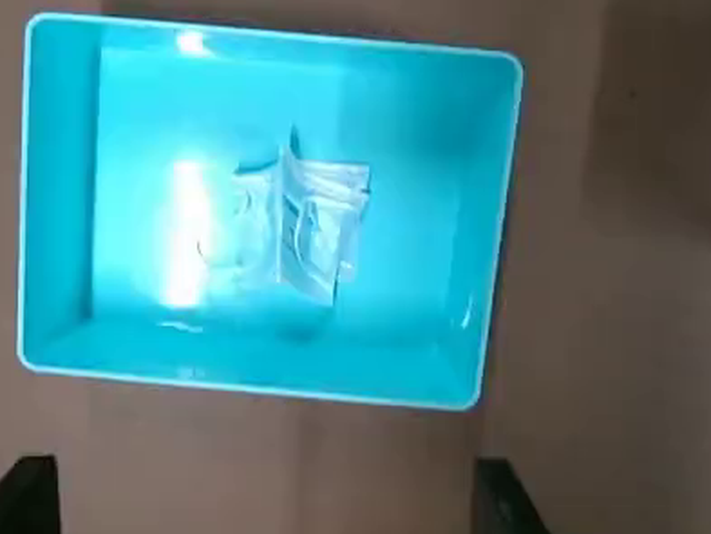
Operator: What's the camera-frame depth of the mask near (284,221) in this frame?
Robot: Along the camera's viewing axis, the mask near (284,221) is 56 centimetres out.
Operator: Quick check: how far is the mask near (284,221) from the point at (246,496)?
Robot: In the real scene, the mask near (284,221) and the point at (246,496) are separated by 24 centimetres, point to point.
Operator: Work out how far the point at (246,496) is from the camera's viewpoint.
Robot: Relative to the camera, the point at (246,496) sits at a depth of 61 centimetres.
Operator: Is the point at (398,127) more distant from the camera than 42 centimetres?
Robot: yes
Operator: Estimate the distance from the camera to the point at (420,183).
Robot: The point at (420,183) lies at roughly 57 centimetres from the camera.
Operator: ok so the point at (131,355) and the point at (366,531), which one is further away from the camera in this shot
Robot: Between the point at (366,531) and the point at (131,355), the one that lies farther from the camera is the point at (366,531).
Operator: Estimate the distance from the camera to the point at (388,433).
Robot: The point at (388,433) has a depth from the camera of 60 centimetres.
